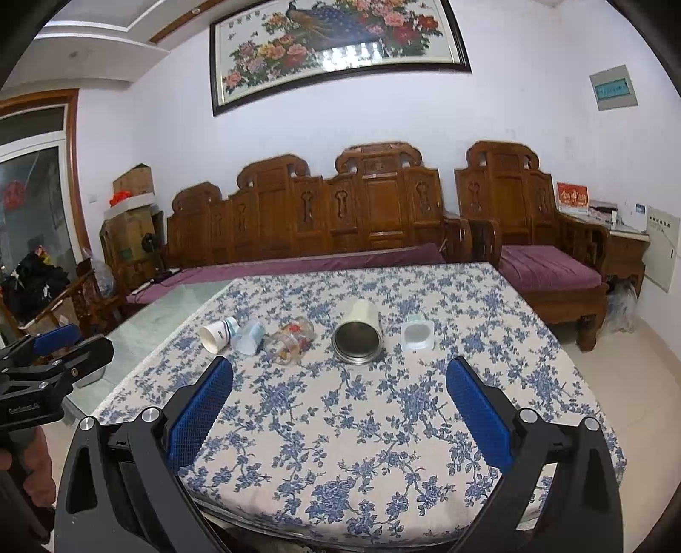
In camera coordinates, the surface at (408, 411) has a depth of 35.1 cm.
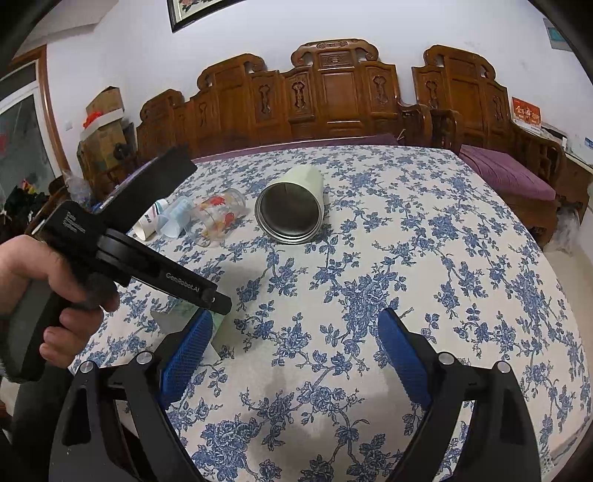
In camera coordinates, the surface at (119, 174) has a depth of 145.2 cm.
